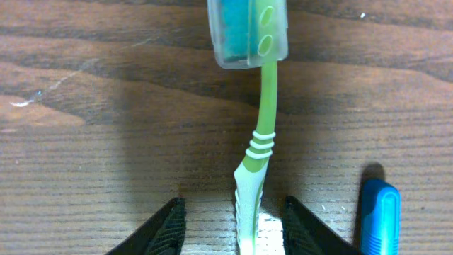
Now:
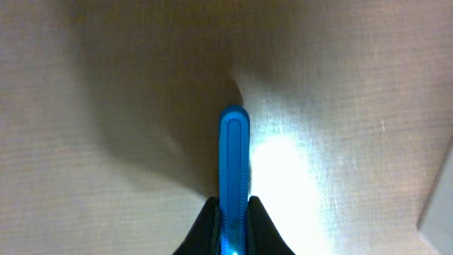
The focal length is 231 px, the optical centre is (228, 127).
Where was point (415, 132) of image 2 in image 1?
out of view
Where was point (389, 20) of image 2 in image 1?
out of view
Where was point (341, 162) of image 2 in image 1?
out of view
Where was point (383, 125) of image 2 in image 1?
out of view
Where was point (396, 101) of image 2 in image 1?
out of view
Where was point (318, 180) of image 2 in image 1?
out of view
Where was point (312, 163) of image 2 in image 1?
out of view
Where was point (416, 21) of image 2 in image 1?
out of view
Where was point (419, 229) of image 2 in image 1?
out of view
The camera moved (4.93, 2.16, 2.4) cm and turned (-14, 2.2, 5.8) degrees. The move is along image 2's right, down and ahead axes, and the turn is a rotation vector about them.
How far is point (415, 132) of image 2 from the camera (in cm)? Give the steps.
In image 1: out of view, so can't triangulate
Depth by eye: about 9.2 cm
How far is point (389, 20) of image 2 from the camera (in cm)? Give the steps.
In image 1: out of view, so can't triangulate
Depth by eye: about 7.3 cm
